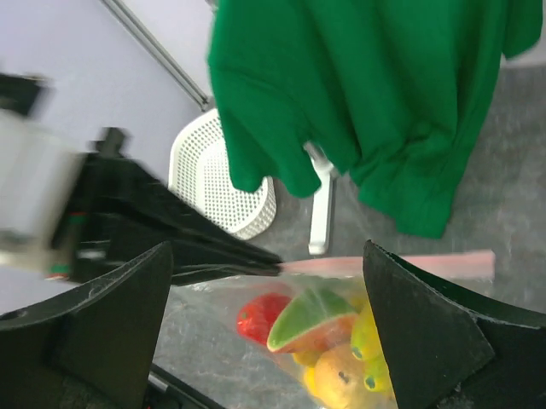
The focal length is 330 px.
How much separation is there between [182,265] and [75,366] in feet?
0.368

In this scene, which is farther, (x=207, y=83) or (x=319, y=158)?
(x=207, y=83)

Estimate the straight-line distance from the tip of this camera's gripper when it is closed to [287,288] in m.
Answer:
0.133

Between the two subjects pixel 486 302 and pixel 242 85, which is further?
pixel 242 85

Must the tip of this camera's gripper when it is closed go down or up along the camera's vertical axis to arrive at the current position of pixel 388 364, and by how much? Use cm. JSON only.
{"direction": "down", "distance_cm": 3.6}

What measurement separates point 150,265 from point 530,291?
497 millimetres

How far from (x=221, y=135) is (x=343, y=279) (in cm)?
69.6

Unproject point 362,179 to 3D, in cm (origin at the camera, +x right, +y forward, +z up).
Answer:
(16.2, 59.5, 4.7)

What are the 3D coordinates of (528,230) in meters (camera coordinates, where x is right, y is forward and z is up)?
(0.359, 0.460, -0.035)

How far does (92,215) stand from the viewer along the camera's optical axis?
14.9cm

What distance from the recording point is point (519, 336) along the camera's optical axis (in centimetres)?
5.6

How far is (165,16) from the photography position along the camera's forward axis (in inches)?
31.53

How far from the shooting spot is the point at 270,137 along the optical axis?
348 millimetres

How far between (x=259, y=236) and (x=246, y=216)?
0.059m

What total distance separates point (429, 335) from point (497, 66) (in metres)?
0.514

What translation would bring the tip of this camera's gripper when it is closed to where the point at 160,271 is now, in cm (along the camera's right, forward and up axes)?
(-4.2, -1.7, -0.5)

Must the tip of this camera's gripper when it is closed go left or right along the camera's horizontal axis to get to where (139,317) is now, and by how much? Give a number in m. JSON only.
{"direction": "left", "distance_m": 0.042}

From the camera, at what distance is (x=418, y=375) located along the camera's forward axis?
95mm

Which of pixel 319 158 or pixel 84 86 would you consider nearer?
pixel 319 158

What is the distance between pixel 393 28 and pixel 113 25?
2.415 ft

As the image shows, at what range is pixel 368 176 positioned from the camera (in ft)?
1.925

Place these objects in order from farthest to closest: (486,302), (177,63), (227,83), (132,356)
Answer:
(177,63)
(227,83)
(132,356)
(486,302)

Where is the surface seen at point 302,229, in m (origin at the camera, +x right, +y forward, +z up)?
(0.059, 0.638, -0.046)

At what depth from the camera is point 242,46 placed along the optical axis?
0.285 m

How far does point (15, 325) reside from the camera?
0.207ft

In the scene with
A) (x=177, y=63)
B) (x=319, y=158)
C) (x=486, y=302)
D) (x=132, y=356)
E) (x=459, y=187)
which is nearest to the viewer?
(x=486, y=302)

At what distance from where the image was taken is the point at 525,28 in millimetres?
424
